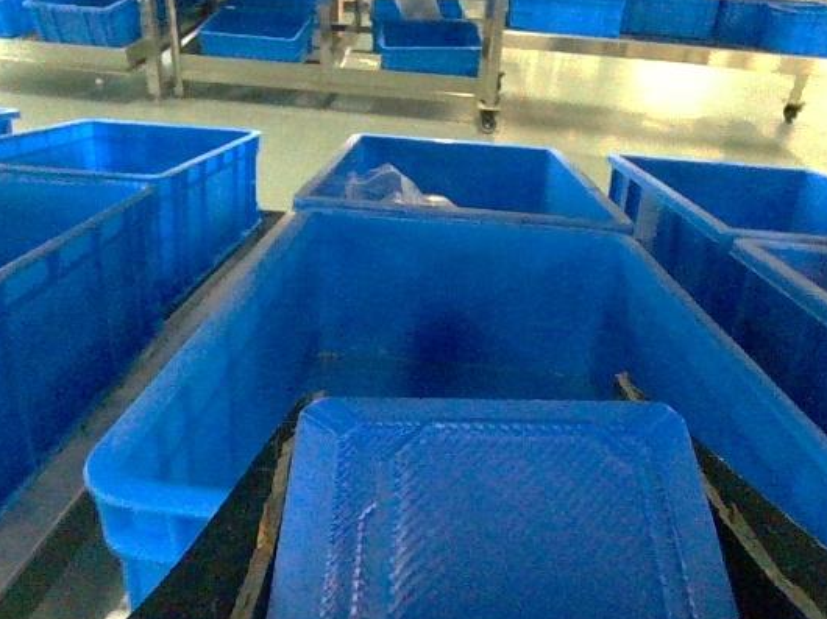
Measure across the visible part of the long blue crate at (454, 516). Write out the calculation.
True span ≈ 4.4 cm
Opposite edges: (283, 516), (709, 516)
Apparent span = 709 − 283 = 426 px
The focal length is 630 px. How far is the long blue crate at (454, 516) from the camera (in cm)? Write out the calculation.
Distance from the camera = focal length × true span / apparent span = 630 × 4.4 / 426 = 6.5 cm
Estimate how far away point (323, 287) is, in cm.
63.5
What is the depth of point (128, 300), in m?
0.61
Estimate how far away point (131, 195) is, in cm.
61.0
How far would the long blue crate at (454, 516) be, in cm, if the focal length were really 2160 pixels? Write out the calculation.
Distance from the camera = focal length × true span / apparent span = 2160 × 4.4 / 426 = 22.3 cm
